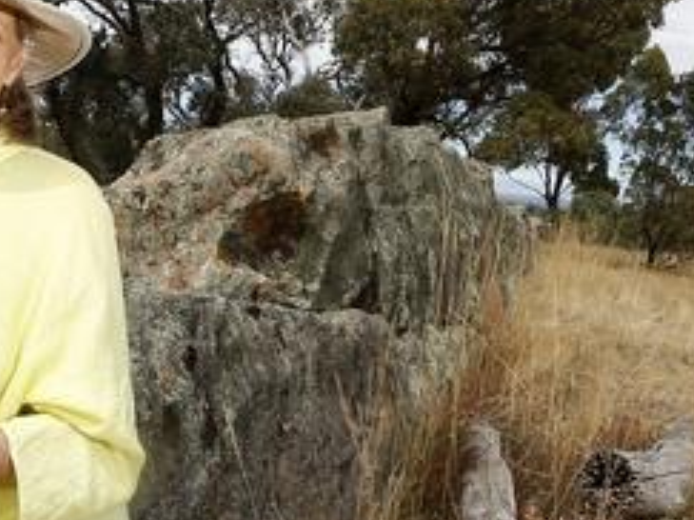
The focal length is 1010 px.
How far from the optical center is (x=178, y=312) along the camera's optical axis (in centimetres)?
253

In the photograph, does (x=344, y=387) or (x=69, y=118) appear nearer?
(x=344, y=387)

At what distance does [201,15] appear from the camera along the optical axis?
20.4 meters

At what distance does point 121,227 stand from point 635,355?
496cm

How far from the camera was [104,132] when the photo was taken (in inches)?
833

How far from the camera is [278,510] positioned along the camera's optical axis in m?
2.78

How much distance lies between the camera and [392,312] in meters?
4.75

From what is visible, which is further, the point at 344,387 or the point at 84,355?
the point at 344,387

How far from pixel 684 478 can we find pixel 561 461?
66 cm

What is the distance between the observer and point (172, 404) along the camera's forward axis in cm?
238

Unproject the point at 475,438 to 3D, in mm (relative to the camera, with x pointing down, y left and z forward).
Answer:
(733, -531, 4335)

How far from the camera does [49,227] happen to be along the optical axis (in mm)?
1529

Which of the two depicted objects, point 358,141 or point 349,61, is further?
point 349,61

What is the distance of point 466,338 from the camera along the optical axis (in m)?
5.03

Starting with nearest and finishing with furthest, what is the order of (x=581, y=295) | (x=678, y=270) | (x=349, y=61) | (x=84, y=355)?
(x=84, y=355), (x=581, y=295), (x=349, y=61), (x=678, y=270)

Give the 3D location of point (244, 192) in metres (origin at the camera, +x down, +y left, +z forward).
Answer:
(-0.30, 0.46, 4.43)

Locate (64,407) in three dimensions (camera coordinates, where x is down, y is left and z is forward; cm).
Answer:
(20, 39, 141)

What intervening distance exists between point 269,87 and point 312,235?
1702 cm

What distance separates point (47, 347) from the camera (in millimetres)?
1462

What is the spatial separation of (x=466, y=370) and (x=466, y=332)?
0.78 ft

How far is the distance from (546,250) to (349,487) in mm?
5441

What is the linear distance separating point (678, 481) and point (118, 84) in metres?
17.8

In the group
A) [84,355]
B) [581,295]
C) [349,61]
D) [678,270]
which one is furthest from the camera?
[678,270]
